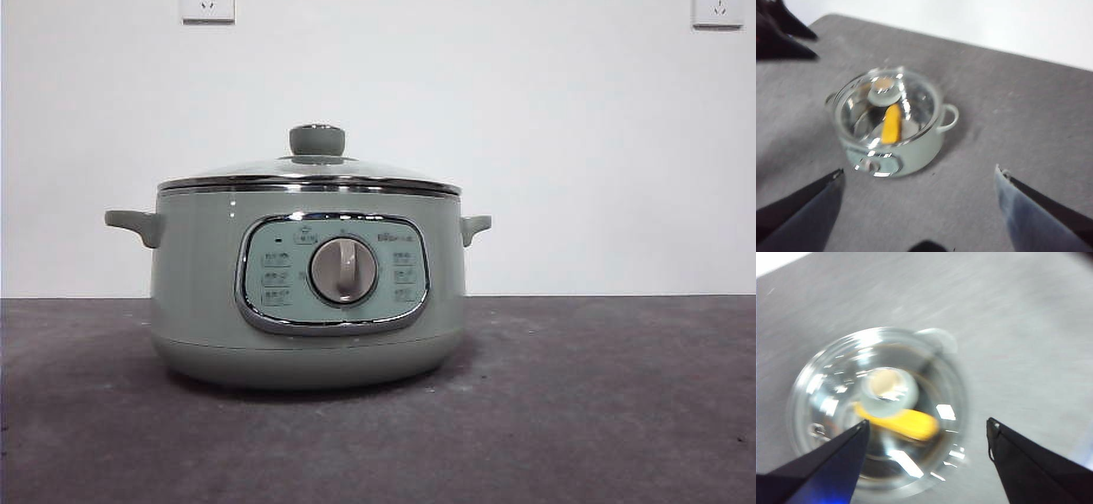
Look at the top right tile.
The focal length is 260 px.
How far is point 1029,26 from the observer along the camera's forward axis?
0.775 m

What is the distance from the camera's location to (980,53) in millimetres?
860

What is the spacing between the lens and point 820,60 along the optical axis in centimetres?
88.4

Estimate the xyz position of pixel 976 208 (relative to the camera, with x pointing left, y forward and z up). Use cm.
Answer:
(-10.7, 53.7, -17.1)

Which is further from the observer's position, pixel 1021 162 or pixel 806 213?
pixel 1021 162

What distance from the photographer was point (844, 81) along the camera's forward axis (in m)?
0.808

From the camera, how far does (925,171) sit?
1.959 ft

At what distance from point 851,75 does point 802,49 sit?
45.4 centimetres

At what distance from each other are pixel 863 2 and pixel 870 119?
592 mm

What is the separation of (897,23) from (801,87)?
43.6cm

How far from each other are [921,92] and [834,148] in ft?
0.853

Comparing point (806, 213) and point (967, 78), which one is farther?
point (967, 78)

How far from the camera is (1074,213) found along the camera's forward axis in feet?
0.297

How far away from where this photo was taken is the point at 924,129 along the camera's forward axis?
0.506m

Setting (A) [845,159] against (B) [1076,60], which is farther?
(B) [1076,60]

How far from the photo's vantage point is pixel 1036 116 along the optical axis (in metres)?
0.678

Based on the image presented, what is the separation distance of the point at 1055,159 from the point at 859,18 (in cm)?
89.5

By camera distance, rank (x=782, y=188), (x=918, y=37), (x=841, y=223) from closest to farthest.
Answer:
1. (x=841, y=223)
2. (x=782, y=188)
3. (x=918, y=37)

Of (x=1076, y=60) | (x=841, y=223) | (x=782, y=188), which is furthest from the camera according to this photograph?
(x=1076, y=60)

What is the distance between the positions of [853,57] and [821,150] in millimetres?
380

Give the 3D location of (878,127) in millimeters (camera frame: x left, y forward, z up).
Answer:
(117, 658, -2)

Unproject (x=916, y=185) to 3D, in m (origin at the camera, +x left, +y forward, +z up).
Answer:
(0.017, 0.575, -0.134)

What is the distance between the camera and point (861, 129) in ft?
2.069
